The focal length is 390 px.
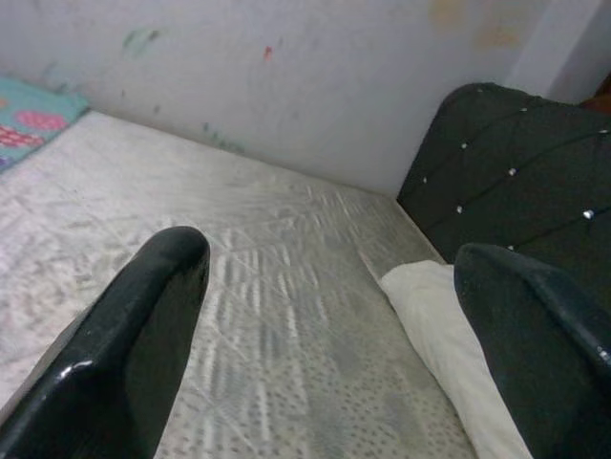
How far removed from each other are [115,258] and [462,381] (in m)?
0.638

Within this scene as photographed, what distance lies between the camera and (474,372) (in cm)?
63.4

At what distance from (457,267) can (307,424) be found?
51.4 cm

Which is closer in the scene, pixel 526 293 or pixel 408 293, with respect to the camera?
pixel 526 293

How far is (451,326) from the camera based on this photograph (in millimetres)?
723

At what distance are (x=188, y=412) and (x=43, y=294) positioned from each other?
0.954ft

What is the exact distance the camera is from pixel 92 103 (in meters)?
1.315

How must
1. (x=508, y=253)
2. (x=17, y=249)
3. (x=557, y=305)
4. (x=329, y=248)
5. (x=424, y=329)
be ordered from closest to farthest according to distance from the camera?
(x=557, y=305), (x=508, y=253), (x=17, y=249), (x=424, y=329), (x=329, y=248)

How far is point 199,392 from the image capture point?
52.6 cm

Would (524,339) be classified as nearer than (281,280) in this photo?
Yes

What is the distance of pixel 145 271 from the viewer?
0.241ft

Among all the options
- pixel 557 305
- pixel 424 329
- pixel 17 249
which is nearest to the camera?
pixel 557 305

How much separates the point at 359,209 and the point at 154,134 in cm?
75.0

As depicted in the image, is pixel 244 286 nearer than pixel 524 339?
No

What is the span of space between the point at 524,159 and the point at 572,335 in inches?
43.99

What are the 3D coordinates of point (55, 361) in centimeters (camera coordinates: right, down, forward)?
(-3.7, 1.9, 5.6)

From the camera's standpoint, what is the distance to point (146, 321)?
0.064 m

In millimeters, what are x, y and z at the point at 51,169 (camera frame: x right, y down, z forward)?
(-597, -139, 885)

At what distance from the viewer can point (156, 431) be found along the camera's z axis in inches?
2.95

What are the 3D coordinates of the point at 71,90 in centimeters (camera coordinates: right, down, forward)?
(-80.2, -46.8, 128.8)

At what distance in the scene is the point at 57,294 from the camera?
58.5cm

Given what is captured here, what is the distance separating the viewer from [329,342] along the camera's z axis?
0.713 m

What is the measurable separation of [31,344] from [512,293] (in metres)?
0.597
